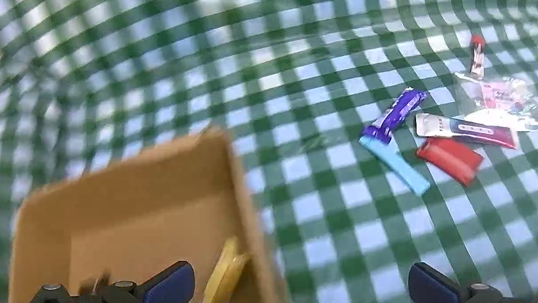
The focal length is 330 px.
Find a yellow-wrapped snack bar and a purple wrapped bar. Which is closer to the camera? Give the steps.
Yellow-wrapped snack bar: at (221, 293), depth ≈ 29.8 cm
Purple wrapped bar: at (394, 115), depth ≈ 42.3 cm
Depths: 29.8 < 42.3
Closer to the camera: yellow-wrapped snack bar
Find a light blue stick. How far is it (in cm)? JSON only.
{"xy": [394, 165], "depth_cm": 40.9}
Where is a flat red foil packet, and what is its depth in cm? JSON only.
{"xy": [448, 158], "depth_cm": 40.1}
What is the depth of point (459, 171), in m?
0.391
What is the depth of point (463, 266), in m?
0.333
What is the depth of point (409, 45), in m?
0.516
